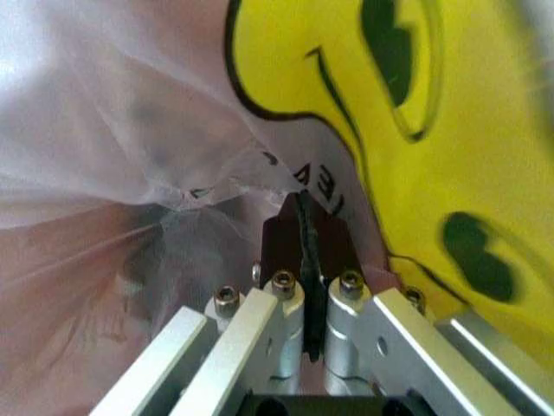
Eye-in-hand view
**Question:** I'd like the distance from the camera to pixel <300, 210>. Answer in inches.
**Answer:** 5.0 inches

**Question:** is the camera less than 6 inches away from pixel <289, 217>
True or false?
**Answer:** True

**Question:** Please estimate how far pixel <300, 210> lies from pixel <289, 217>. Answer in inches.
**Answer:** 0.3 inches

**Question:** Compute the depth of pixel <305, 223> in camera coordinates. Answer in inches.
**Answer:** 4.7 inches

